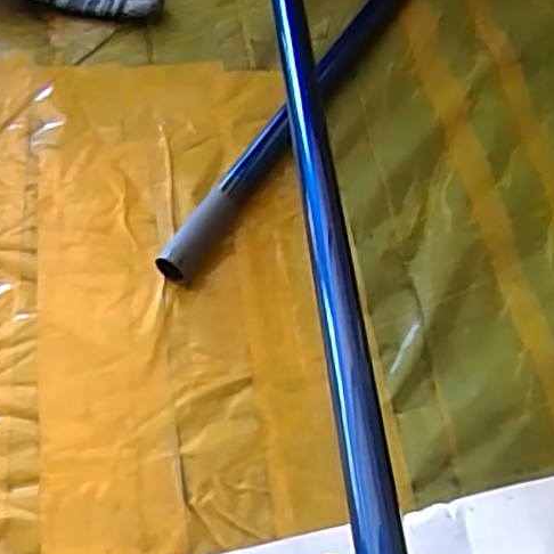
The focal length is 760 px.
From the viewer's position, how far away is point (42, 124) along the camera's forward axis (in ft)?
1.129

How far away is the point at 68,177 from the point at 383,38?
171 mm

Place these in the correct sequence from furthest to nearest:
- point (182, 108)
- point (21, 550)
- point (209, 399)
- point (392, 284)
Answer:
point (182, 108)
point (392, 284)
point (209, 399)
point (21, 550)

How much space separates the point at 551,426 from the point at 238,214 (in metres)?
0.145

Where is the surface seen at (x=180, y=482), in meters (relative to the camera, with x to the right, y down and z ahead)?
(-0.035, 0.073, 0.272)

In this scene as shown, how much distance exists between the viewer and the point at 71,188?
33.0cm

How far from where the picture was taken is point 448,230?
0.332m

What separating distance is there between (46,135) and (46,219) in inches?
1.77

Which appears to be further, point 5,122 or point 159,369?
point 5,122

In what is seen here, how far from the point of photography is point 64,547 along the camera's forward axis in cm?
25.9

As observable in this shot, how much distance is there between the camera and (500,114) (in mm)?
366

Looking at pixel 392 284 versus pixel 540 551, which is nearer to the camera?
pixel 540 551

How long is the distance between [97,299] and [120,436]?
0.057m

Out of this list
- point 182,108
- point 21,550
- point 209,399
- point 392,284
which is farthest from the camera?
point 182,108

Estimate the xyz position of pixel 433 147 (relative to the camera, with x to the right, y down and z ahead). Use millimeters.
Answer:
(70, -59, 352)

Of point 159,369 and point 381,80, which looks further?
point 381,80

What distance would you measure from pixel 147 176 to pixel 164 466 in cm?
12.8

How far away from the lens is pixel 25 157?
0.335m

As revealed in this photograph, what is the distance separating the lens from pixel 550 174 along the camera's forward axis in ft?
1.154

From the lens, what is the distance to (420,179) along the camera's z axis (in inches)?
13.56

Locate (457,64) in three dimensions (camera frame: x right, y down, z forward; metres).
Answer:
(0.087, -0.103, 0.377)

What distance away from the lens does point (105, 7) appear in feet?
1.239

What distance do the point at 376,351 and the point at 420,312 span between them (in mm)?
25
